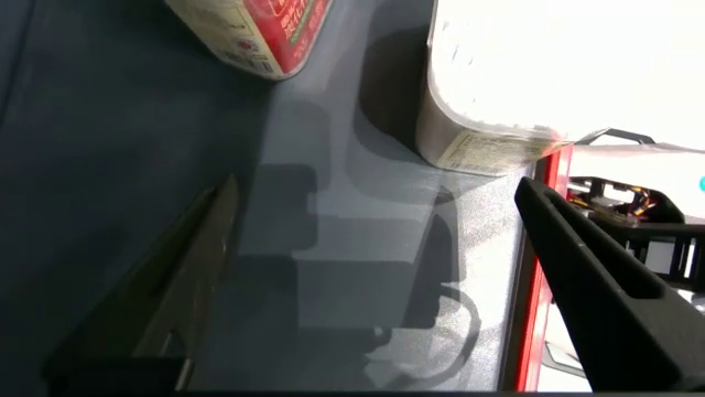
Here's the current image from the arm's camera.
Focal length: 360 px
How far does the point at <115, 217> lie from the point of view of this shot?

192 mm

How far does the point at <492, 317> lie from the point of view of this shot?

173 mm

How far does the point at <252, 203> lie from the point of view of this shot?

186 mm

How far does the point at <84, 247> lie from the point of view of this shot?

192 mm

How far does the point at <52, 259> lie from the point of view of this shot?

192 mm

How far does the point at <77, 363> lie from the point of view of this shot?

62 mm

